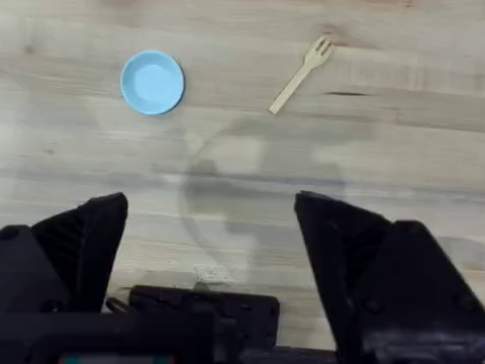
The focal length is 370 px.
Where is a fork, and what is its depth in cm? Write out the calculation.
Location: (300, 77)
Edges: (274, 100), (330, 39)
Apparent size = √((330 - 274)² + (100 - 39)²) = 83 px
True size ≈ 10.2 cm
Depth = focal length · true size / apparent size = 370 · 10.2 / 83 = 45.5 cm
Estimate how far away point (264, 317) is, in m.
0.483
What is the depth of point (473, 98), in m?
0.471
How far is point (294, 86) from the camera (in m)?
0.468
